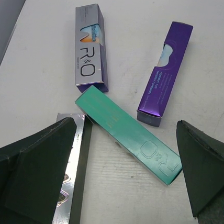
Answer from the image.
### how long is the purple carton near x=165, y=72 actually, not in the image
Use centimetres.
about 19.2cm

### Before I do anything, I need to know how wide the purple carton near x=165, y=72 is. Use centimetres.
about 3.9cm

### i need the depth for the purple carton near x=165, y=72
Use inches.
about 13.1in

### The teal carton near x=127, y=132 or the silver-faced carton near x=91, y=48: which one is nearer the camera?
the teal carton

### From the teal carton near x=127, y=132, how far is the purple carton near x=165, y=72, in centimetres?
about 11.5cm

